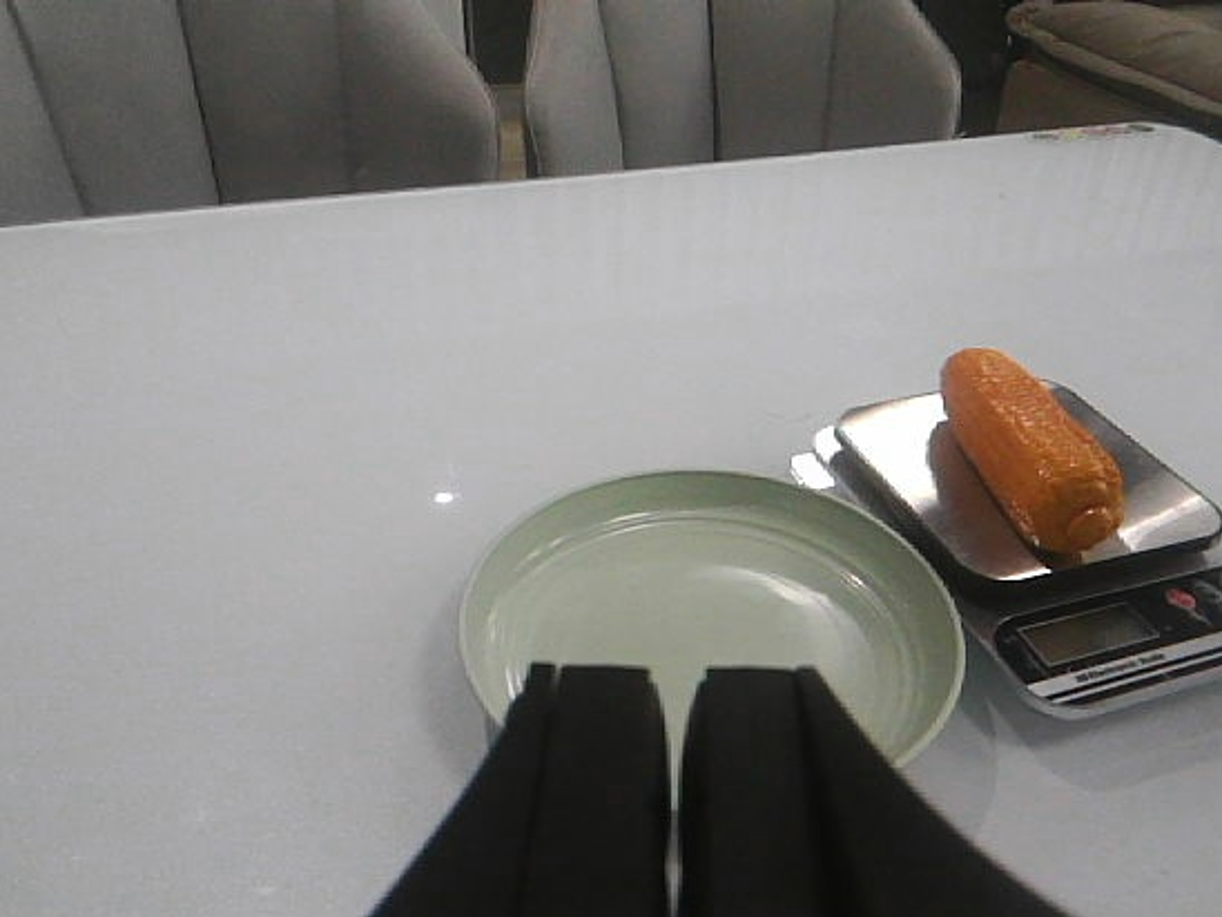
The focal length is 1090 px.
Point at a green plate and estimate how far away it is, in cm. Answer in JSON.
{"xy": [674, 574], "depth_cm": 48.4}
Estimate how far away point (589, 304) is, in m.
0.725
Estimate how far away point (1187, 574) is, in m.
0.474
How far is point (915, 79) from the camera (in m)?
1.201
